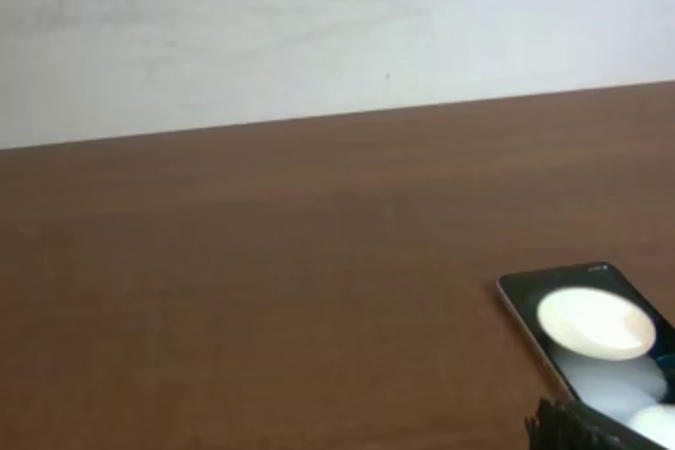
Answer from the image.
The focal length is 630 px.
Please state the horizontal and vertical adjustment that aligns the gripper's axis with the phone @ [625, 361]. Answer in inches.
7.3 in to the right, then 5.3 in down
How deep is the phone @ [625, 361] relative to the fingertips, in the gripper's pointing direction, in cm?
~17.4 cm
